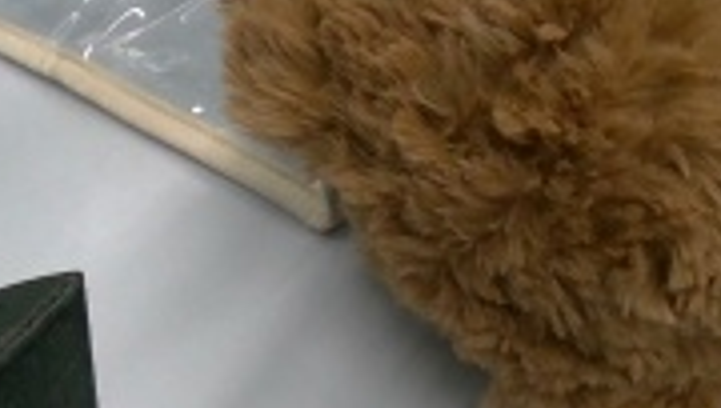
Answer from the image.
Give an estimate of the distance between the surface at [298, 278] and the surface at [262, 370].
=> approximately 3.0 centimetres
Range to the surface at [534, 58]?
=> approximately 14.7 centimetres
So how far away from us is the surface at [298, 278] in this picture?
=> approximately 24.1 centimetres
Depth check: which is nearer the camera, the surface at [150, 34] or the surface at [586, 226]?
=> the surface at [586, 226]
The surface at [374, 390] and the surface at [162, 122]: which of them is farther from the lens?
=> the surface at [162, 122]
